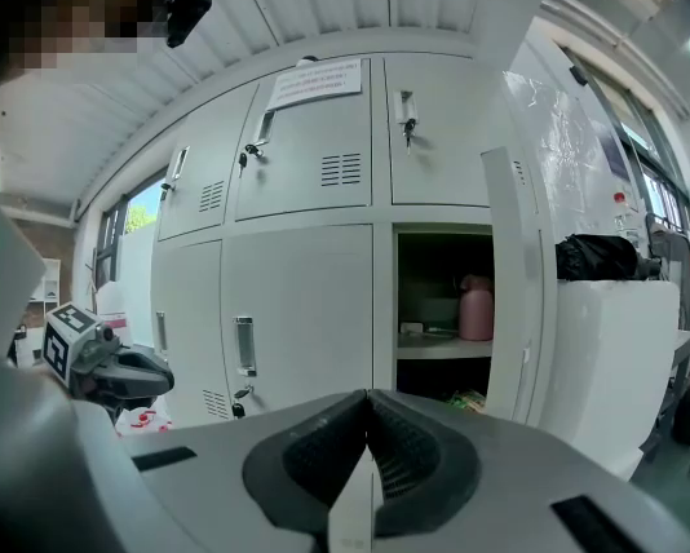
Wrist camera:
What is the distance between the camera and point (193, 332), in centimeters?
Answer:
about 37.0 cm
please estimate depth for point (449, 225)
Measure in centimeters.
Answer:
about 28.3 cm
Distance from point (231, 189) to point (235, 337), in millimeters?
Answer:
about 299 mm
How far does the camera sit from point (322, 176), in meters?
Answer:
about 0.329 m
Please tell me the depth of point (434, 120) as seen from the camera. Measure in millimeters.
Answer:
about 297 mm
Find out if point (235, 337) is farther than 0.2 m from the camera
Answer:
yes
